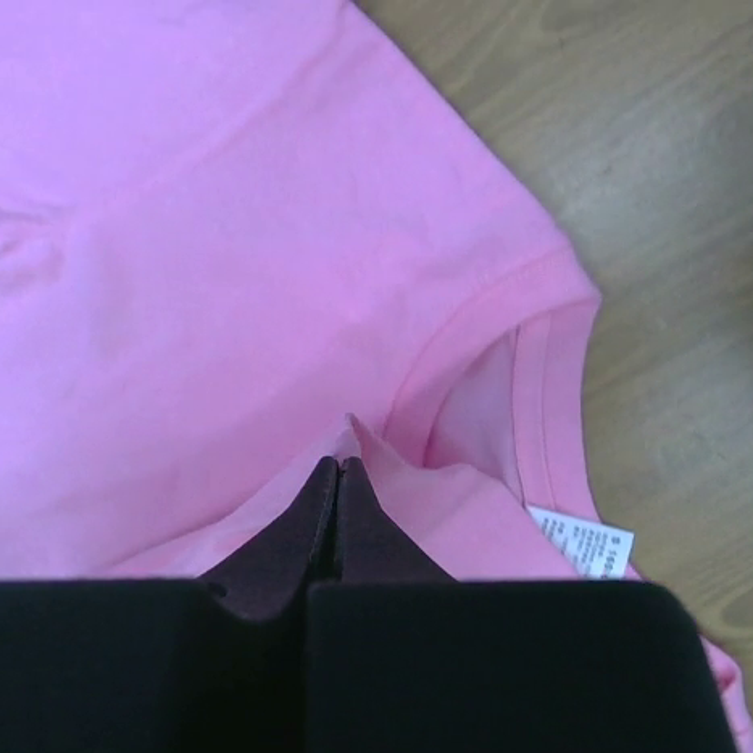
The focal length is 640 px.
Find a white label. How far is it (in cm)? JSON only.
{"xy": [590, 545], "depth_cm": 23.3}
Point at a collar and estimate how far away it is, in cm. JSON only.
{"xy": [555, 347], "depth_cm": 22.8}
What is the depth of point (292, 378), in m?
0.255
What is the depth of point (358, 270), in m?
0.241
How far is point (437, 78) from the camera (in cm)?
22.3
